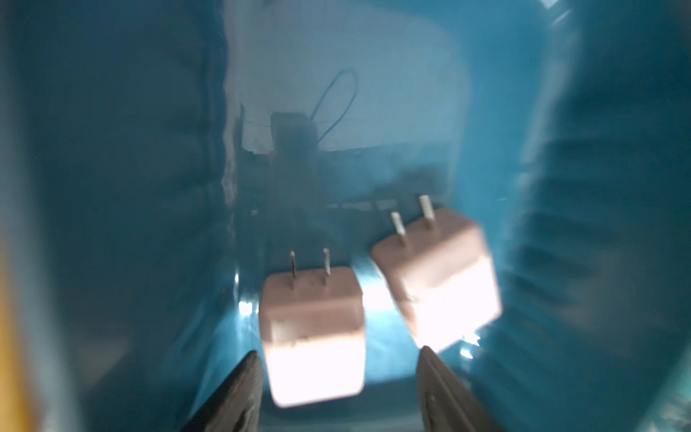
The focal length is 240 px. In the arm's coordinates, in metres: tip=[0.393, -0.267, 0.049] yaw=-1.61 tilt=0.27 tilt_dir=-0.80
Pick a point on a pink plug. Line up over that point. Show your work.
Pink plug: pixel (312, 318)
Spot straight below the gripper: (339, 357)
Error right in the picture: about -0.010 m
Error up in the picture: about 0.017 m
Picture right, in the arm's axes = (cos(yaw), sin(yaw)) = (cos(-1.61), sin(-1.61)) = (-0.039, -0.999)
Picture up, in the arm's axes = (-sin(yaw), cos(yaw)) = (0.999, -0.039)
Move = error right * picture right + error up * picture up = -0.010 * (-0.039, -0.999) + 0.017 * (0.999, -0.039) = (0.017, 0.009) m
Target = tip + move = (0.393, -0.267) + (0.017, 0.009) = (0.410, -0.258) m
Length of the move = sqrt(0.017^2 + 0.009^2) = 0.019 m
Already lined up (within 0.02 m)? 0.019 < 0.02, so yes
